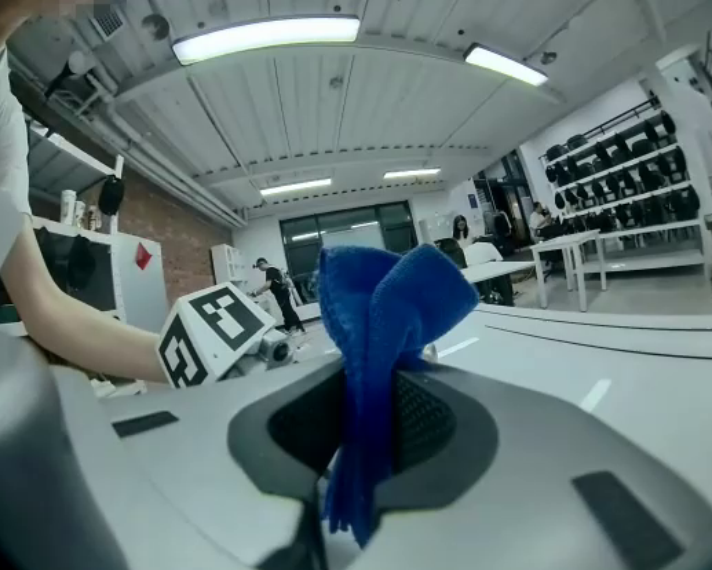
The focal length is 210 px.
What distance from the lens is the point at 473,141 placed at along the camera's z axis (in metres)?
2.96

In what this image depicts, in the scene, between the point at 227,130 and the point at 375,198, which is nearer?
the point at 227,130

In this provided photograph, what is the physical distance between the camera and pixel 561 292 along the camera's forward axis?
2.08 metres

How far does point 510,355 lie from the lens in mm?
284

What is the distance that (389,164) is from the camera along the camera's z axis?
137.21 inches

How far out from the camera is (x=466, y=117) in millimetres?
2276

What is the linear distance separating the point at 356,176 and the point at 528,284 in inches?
150.24

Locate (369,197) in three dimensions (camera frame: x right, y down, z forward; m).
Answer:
(0.295, -1.951, 4.342)

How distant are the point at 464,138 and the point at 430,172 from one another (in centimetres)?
100.4

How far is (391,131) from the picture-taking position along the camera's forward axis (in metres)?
2.54

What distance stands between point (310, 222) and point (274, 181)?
1.25m

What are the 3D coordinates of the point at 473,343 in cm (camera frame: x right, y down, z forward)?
(22.9, 12.2, 37.4)

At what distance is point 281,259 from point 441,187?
4057 mm

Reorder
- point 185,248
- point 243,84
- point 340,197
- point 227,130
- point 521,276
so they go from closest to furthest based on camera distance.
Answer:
point 243,84 → point 227,130 → point 185,248 → point 521,276 → point 340,197

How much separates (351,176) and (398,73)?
91.05 inches

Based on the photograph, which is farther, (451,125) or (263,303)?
(263,303)

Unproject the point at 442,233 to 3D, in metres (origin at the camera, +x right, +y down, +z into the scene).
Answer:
(2.047, -1.188, 4.509)

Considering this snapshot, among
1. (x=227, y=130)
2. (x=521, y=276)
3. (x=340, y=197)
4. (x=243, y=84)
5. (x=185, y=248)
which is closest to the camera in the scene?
(x=243, y=84)

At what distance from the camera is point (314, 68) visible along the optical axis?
1297 mm

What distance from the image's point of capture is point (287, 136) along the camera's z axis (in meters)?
2.27

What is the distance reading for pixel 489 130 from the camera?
8.474 feet

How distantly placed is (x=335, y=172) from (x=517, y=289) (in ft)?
12.66

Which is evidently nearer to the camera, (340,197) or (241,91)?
(241,91)
